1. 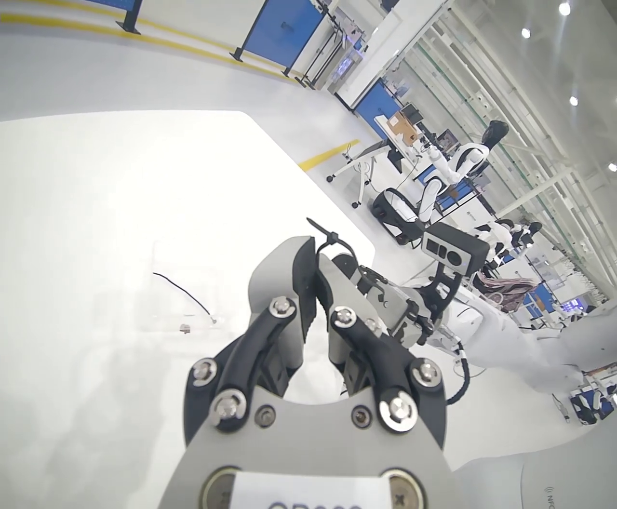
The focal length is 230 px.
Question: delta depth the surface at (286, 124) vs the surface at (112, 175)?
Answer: 2.3 m

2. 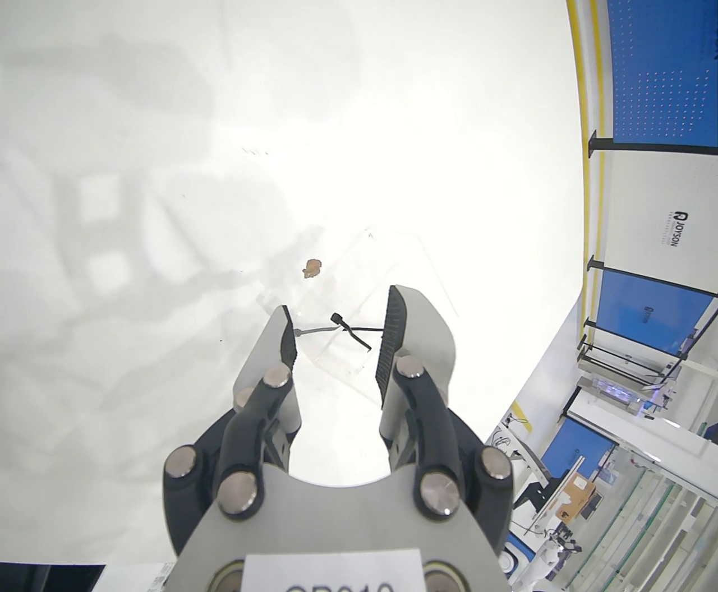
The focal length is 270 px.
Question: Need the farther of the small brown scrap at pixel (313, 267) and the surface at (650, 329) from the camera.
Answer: The surface at (650, 329)

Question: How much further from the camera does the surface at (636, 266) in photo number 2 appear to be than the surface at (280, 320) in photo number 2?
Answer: 2.3 m

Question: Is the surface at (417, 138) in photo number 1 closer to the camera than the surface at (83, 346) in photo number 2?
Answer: No

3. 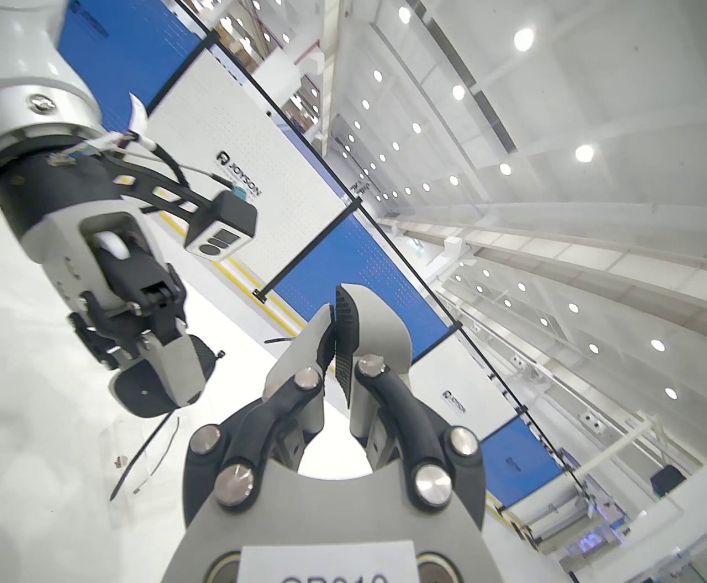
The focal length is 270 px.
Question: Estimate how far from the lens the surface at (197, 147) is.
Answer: 1.5 m

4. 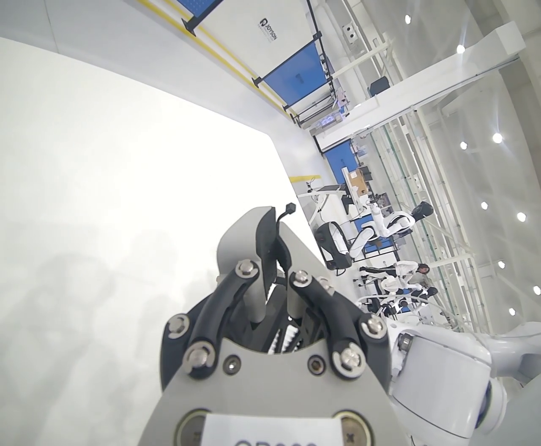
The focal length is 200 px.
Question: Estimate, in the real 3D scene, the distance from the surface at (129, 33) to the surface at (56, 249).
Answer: 1.9 m

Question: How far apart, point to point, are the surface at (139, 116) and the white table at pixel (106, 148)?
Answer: 0.1 m

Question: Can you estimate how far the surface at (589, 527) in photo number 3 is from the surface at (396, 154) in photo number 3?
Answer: 7.2 m

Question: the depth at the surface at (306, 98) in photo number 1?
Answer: 3.7 m

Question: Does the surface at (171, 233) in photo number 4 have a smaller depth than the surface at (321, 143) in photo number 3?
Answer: Yes

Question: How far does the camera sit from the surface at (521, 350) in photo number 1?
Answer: 0.3 m

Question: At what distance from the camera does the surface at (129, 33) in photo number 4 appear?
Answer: 1.3 m

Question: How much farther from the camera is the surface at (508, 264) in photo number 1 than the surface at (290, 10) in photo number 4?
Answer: 1.4 m

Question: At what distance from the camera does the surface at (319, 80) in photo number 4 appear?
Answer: 3.6 m

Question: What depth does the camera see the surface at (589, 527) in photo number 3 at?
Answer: 3.1 m

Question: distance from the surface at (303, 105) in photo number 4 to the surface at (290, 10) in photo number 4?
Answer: 2.3 m

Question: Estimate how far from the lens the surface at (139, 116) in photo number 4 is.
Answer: 0.3 m

